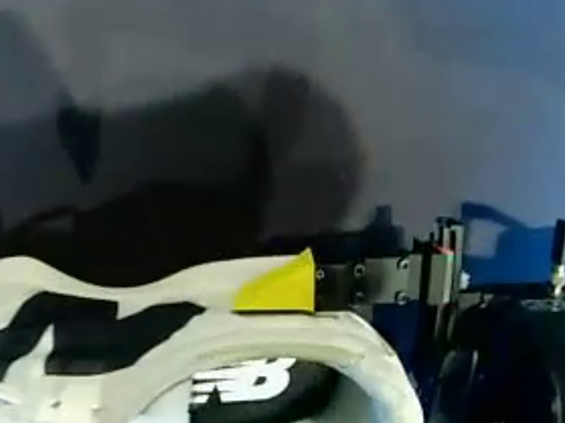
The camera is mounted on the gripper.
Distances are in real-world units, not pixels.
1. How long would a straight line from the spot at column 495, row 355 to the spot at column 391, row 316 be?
57mm
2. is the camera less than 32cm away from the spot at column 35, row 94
yes
